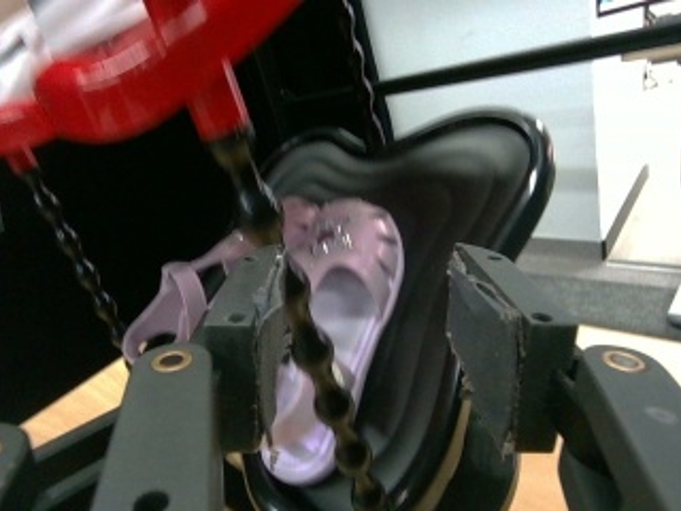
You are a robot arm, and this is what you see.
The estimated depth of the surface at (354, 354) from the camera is 10 inches.
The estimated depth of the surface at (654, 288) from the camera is 57 inches.
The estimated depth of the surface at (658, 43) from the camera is 31 inches.
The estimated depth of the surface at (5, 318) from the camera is 41 inches.
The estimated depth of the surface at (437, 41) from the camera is 63 inches.
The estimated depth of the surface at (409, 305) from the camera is 11 inches.
